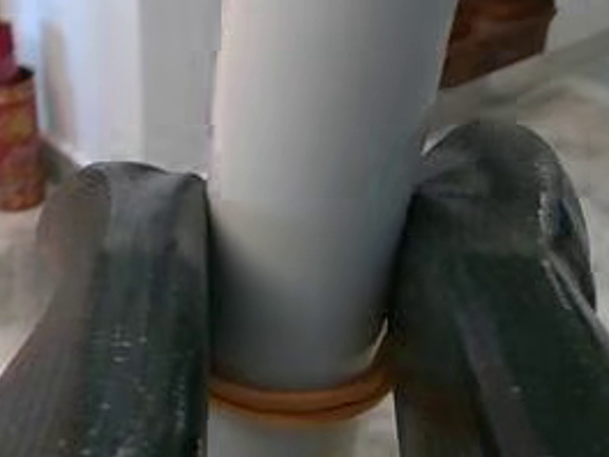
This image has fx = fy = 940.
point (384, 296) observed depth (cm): 9.4
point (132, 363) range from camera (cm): 6.5
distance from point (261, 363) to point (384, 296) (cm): 1.4
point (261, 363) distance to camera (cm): 9.3
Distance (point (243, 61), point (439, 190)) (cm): 2.5
